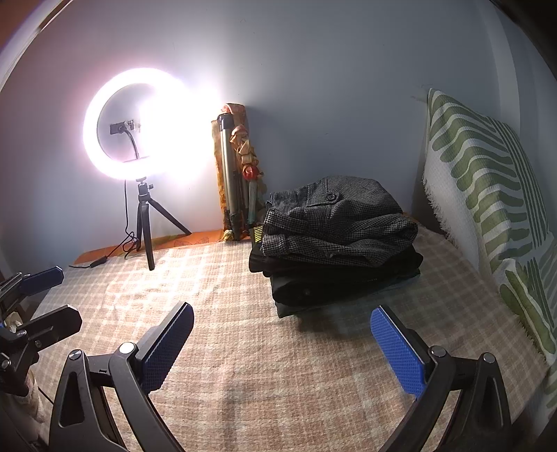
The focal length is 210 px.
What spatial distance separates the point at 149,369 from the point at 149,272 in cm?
43.6

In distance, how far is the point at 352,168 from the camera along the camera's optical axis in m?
0.534

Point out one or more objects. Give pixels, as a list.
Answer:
- green striped pillow (487, 194)

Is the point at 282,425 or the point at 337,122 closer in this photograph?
the point at 282,425

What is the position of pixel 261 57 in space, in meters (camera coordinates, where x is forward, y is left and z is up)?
(0.366, 0.042, 0.425)

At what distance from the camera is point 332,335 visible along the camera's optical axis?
276mm

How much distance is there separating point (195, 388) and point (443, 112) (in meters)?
0.780

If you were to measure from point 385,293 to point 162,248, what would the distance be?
1.748 ft

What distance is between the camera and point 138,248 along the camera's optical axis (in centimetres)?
51.7

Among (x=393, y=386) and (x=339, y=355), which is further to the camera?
(x=339, y=355)

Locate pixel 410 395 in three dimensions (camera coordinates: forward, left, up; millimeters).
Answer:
(175, -160, -191)

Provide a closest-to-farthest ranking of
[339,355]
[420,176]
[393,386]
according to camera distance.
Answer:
[393,386]
[339,355]
[420,176]

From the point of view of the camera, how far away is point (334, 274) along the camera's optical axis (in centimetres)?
26.3

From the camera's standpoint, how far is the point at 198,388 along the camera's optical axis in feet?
0.694

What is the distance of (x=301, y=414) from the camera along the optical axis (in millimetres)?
182

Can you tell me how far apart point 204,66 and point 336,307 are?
0.581 m

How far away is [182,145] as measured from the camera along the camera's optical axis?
0.454m

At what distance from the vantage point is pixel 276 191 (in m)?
0.549
